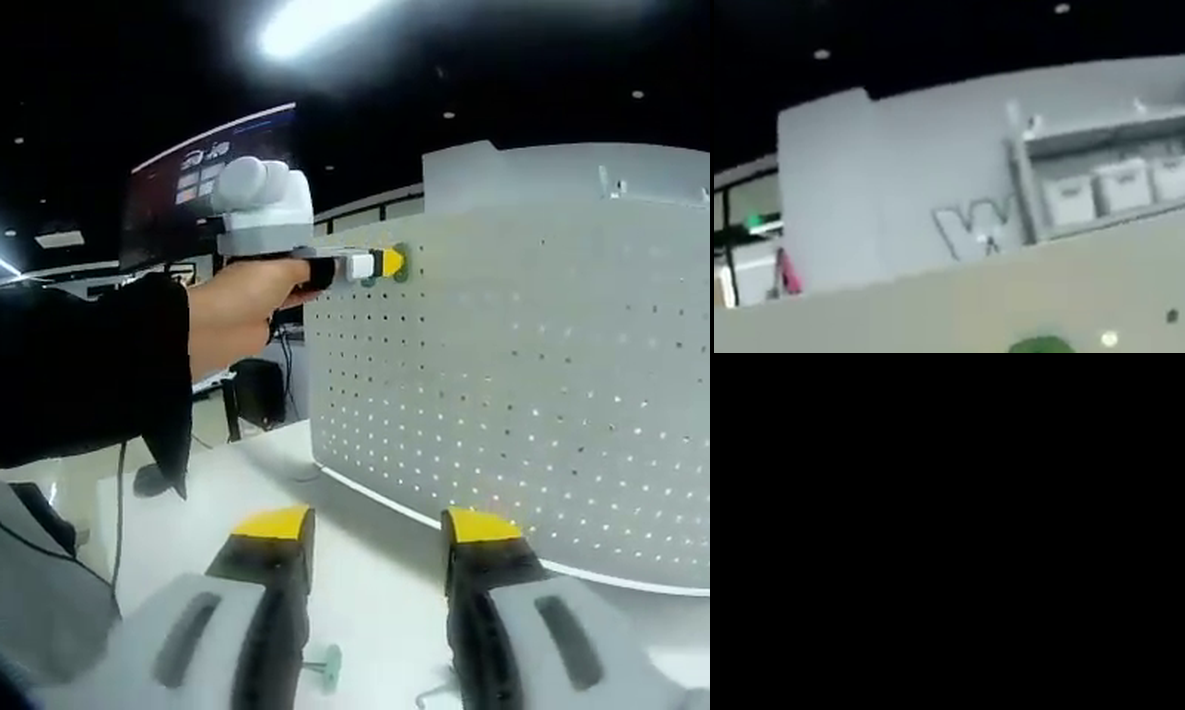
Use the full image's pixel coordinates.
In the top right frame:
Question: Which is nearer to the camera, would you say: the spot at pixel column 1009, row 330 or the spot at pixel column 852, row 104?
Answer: the spot at pixel column 1009, row 330

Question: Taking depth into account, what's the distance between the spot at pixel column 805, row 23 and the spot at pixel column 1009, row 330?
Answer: 2.50 m

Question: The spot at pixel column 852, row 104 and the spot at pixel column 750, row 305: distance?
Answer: 2.90 m

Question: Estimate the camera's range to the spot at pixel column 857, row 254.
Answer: 2.51 m

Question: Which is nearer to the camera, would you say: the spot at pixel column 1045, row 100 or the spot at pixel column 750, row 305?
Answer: the spot at pixel column 750, row 305

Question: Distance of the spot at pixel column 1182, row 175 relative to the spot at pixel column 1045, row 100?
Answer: 1.17 m

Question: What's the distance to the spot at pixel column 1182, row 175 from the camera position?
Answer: 1.97 m

